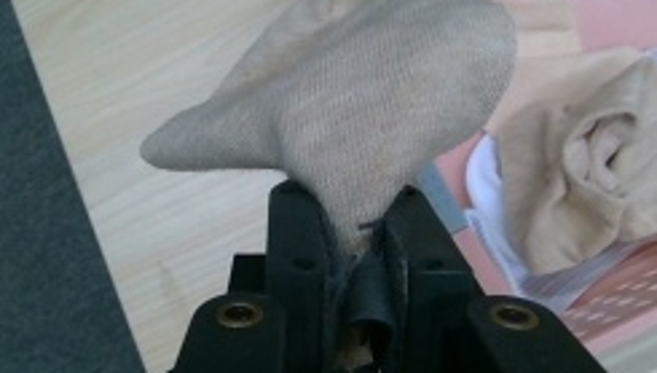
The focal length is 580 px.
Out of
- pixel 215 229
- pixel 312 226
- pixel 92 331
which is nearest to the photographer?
pixel 312 226

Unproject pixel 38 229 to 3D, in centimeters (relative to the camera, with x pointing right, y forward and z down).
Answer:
(-51.9, 100.8, 7.7)

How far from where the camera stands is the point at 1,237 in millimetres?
1012

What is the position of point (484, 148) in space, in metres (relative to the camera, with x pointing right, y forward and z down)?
(0.086, 0.330, -0.021)

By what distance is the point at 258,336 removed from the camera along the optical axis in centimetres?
6.7

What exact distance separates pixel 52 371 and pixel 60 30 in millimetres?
771

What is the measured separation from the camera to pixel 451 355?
0.078 metres

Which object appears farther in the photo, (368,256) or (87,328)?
(87,328)

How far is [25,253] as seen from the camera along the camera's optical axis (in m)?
1.001

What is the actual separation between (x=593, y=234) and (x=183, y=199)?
22.1 centimetres

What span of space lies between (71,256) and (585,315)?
91.9 cm

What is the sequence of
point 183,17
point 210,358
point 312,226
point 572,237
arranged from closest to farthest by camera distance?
1. point 210,358
2. point 312,226
3. point 572,237
4. point 183,17

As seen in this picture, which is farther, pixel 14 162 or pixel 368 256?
pixel 14 162

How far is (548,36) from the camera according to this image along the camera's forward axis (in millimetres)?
342

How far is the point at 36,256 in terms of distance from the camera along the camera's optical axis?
0.998m

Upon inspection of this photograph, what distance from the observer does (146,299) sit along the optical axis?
0.335m

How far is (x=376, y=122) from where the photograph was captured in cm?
10.5

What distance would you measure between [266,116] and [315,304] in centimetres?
4.5

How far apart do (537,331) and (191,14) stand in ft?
1.128

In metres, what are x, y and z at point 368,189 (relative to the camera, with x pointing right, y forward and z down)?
(0.007, 0.104, 0.001)

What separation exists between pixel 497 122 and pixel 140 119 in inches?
8.39

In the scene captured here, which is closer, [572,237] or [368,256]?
[368,256]

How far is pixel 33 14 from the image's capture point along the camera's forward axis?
0.380m
